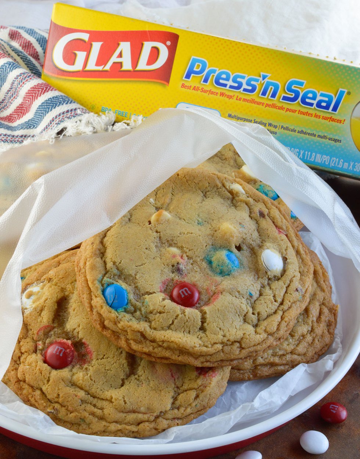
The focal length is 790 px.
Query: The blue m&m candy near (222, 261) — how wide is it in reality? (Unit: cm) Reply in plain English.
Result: I'd estimate 1.5cm.
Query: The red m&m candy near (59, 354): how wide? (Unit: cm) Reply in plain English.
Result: The red m&m candy near (59, 354): about 1.3cm.
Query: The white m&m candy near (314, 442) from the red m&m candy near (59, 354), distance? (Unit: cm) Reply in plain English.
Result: Around 11.6cm.
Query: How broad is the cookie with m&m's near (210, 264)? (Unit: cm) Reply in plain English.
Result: That'd be about 10.1cm.
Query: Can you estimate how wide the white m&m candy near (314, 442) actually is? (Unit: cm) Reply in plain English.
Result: That'd be about 1.3cm.
